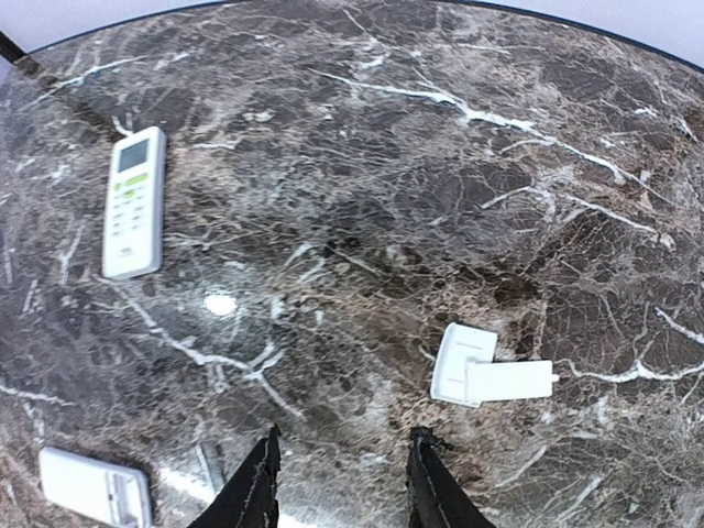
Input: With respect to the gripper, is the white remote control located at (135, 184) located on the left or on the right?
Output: left
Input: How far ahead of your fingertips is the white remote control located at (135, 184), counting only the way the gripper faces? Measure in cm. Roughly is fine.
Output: ~23 centimeters
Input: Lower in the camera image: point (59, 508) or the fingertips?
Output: point (59, 508)
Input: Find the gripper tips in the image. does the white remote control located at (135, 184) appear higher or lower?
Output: higher
